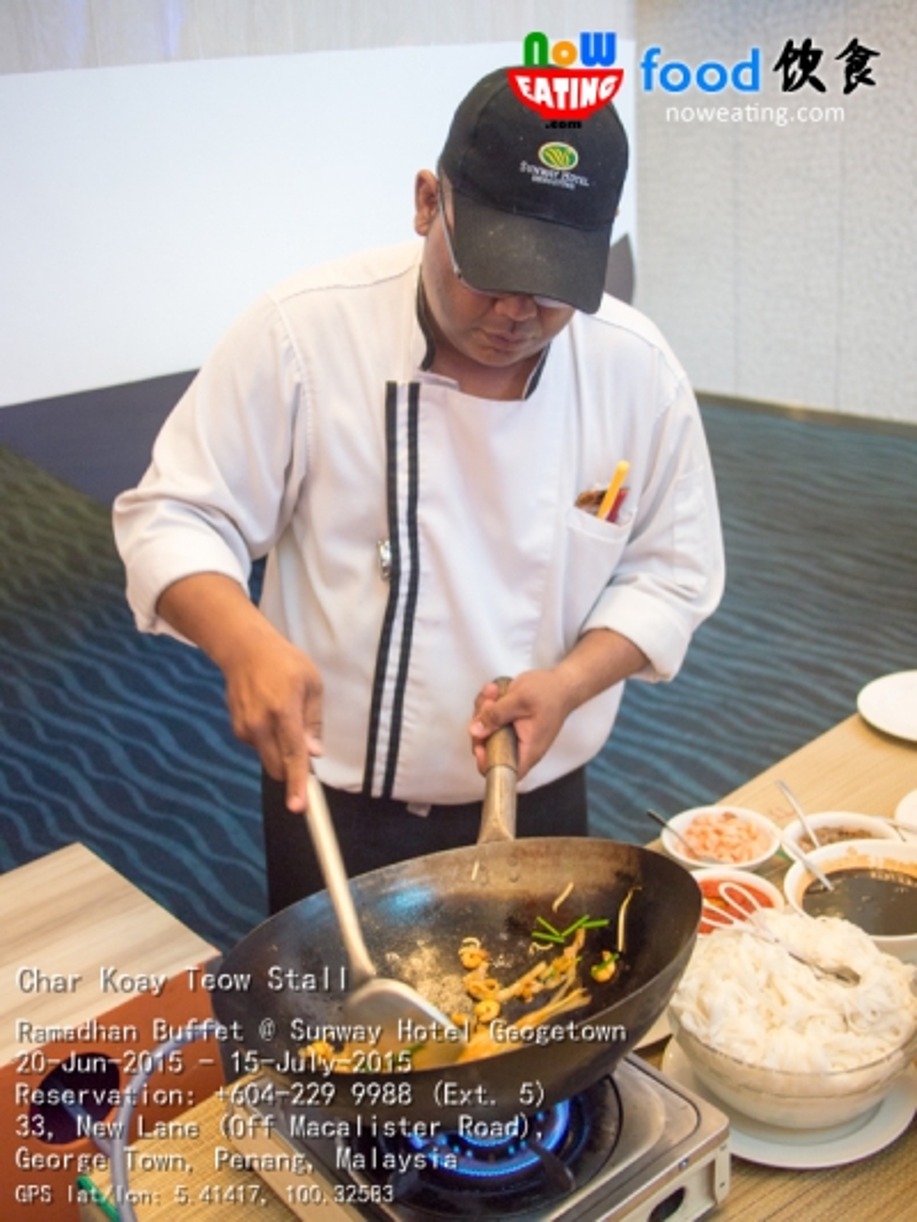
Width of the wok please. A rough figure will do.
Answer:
About 0.4 m.
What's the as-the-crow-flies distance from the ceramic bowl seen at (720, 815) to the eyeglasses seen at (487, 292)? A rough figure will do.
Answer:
About 0.6 m.
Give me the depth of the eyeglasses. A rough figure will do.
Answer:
About 1.8 m.
